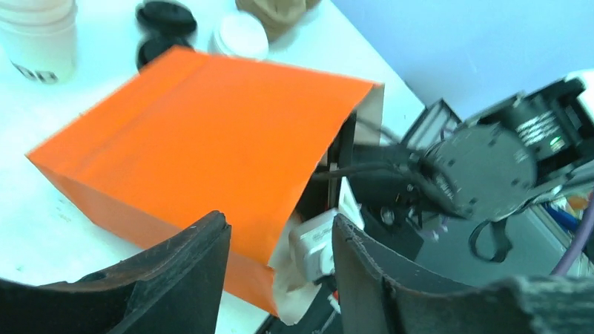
Prompt: If a robot sorting these two by position mixed up its rule and ordered them left-to-right instead of right-to-left, which comes first, the white lid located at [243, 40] or the white-lidded cup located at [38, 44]? Return JSON.
Response: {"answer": "the white-lidded cup"}

Prompt: Pulling a string tight with the white lid as the anchor and the white-lidded cup as the far end, which way does it stretch in the image, right or left? Return JSON.
Response: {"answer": "left"}

Prompt: Consider two claims. First: the white-lidded cup is farther from the lens than the white lid. Second: the white lid is farther from the lens than the white-lidded cup. Which one is wrong, the second claim or the first claim? Return JSON.
Response: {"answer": "the first claim"}

Prompt: After exchanging the positions of the white lid and the white-lidded cup, would the camera see the white-lidded cup as the nearer of the two? Return JSON.
Response: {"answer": "no"}

